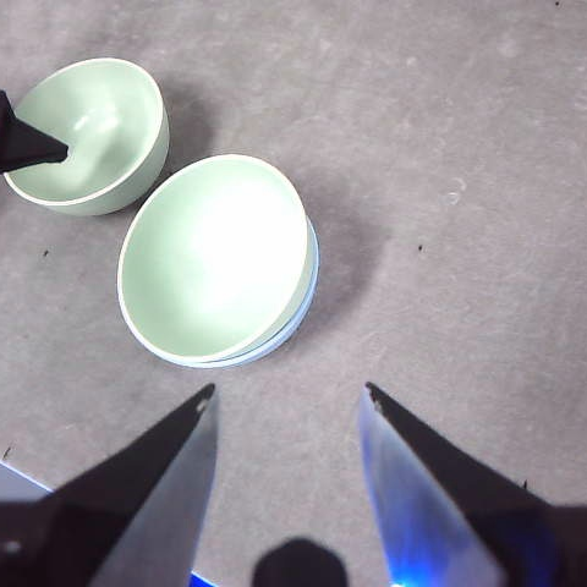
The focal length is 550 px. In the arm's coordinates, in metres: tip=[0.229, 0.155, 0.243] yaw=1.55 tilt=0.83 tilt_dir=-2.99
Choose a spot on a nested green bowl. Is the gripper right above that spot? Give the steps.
Nested green bowl: at (214, 257)
Spot straight below the gripper: (354, 495)
Error right in the image ≈ -0.095 m
Error up in the image ≈ 0.165 m
Image right, in the arm's axes = (cos(yaw), sin(yaw)) = (cos(1.55), sin(1.55)) = (0.021, 1.000)
Image up, in the arm's axes = (-sin(yaw), cos(yaw)) = (-1.000, 0.021)
Move = error right × image right + error up × image up = -0.095 × (0.021, 1.000) + 0.165 × (-1.000, 0.021) = (-0.167, -0.092) m
Target = tip + move = (0.229, 0.155) + (-0.167, -0.092) = (0.062, 0.063) m
Distance to move = √((-0.167)² + (-0.092)²) = 0.191 m
Lined up (within 0.02 m)? 0.191 ≥ 0.02, so no
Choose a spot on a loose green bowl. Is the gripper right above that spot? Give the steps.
Loose green bowl: at (92, 136)
Spot straight below the gripper: (354, 495)
Error right in the image ≈ -0.213 m
Error up in the image ≈ 0.293 m
Image right, in the arm's axes = (cos(yaw), sin(yaw)) = (cos(1.55), sin(1.55)) = (0.021, 1.000)
Image up, in the arm's axes = (-sin(yaw), cos(yaw)) = (-1.000, 0.021)
Move = error right × image right + error up × image up = -0.213 × (0.021, 1.000) + 0.293 × (-1.000, 0.021) = (-0.297, -0.207) m
Target = tip + move = (0.229, 0.155) + (-0.297, -0.207) = (-0.068, -0.052) m
Distance to move = √((-0.297)² + (-0.207)²) = 0.362 m
Lined up (within 0.02 m)? 0.362 ≥ 0.02, so no
